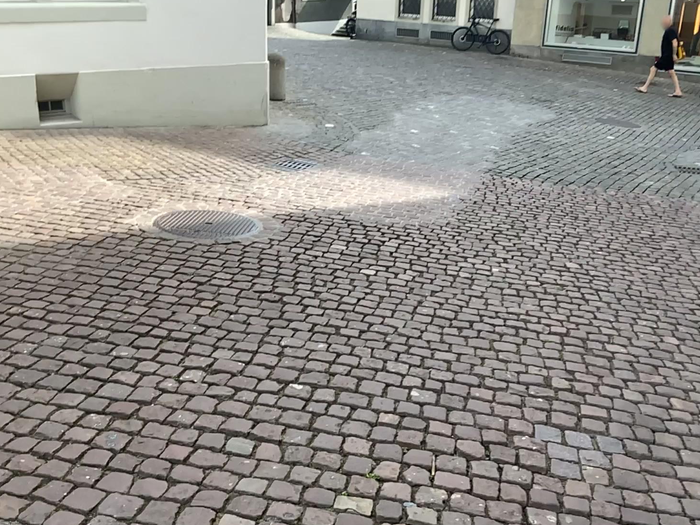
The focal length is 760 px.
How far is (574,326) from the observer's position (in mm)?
3865

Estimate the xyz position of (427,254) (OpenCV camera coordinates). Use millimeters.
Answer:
(490, -52, 4813)

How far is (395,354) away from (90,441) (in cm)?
136

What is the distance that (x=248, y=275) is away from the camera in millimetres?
4152

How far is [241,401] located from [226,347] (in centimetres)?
46

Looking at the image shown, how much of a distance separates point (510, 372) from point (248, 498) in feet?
4.63

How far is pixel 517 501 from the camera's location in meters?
2.41

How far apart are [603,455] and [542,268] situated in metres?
2.14

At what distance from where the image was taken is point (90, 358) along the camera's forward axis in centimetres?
304

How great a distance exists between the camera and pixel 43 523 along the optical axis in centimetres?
209

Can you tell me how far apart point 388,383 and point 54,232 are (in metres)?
2.59

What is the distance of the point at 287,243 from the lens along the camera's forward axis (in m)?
4.78

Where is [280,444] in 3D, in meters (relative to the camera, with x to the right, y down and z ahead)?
(-0.23, 0.61, 2.60)

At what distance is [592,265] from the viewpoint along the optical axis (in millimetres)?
4914

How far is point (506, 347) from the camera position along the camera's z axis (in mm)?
3528

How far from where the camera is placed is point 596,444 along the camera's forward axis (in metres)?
2.78

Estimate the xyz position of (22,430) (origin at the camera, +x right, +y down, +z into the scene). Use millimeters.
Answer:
(-1076, 550, 2513)
